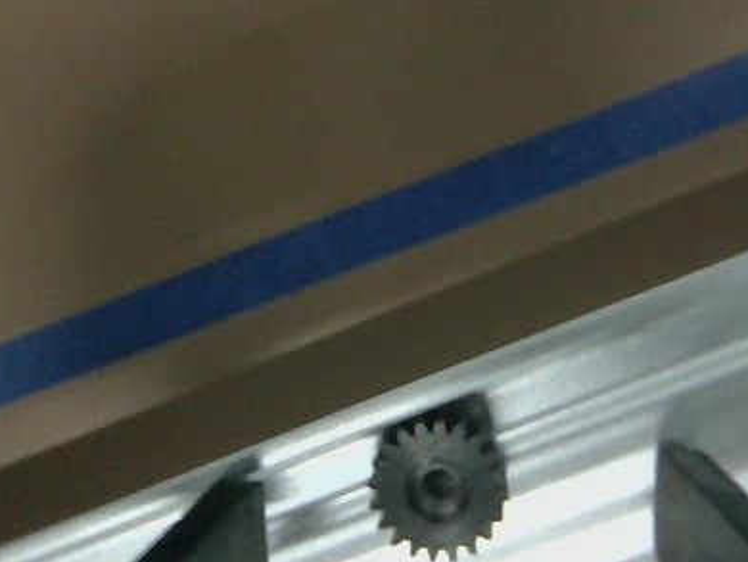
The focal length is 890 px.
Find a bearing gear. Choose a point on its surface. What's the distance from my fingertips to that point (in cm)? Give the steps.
Where the fingertips would meet: at (451, 488), depth ≈ 16.0 cm
Bearing gear: at (440, 472), depth ≈ 14.4 cm
Forward = object depth - fingertip depth = 14.4 - 16.0 = -1.6 cm
Right of the fingertips ≈ -0.3 cm
Down from the fingertips ≈ -0.8 cm
Straight-line distance = √(forward² + right² + down²) = √((-1.6)² + (-0.3)² + (-0.8)²) = 1.8 cm
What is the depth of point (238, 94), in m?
0.153
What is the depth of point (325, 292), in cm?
15.4
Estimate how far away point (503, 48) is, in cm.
15.0
